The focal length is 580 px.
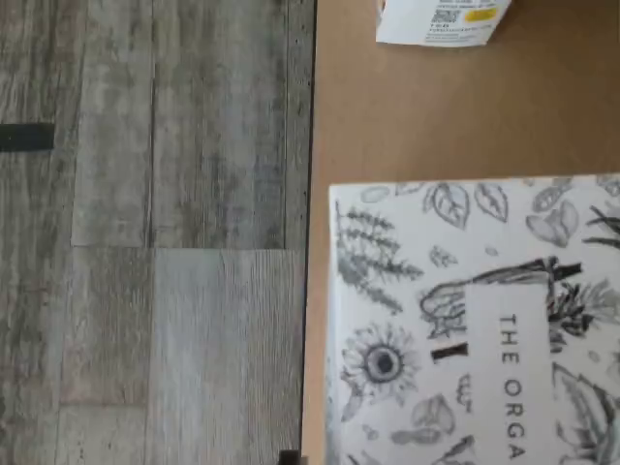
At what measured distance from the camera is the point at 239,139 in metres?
0.381

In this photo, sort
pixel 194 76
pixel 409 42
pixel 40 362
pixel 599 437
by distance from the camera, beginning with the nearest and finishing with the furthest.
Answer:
pixel 599 437
pixel 409 42
pixel 40 362
pixel 194 76

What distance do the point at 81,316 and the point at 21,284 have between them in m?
0.044

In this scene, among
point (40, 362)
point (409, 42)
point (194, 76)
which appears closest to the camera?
point (409, 42)

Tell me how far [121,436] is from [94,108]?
0.208 m

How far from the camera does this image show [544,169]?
0.300m

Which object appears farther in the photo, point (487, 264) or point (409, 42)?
point (409, 42)

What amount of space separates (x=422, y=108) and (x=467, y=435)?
0.746 ft

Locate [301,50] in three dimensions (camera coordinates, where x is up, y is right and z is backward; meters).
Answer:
(0.127, -0.011, -0.389)

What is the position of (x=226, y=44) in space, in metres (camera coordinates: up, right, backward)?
(0.132, -0.061, -0.390)

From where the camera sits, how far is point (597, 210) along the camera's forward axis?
11.1 centimetres

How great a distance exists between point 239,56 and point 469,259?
0.316 metres

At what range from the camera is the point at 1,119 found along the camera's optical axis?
1.259 ft

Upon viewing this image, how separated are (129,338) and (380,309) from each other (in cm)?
28.8

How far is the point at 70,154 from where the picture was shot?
0.379 meters

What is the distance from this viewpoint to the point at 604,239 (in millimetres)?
110

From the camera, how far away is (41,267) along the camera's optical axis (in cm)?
37.0

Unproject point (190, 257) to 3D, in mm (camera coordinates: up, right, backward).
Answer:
(-9, -81, -371)

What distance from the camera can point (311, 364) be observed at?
29.0cm

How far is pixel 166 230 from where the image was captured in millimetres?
373

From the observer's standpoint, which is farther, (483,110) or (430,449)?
(483,110)
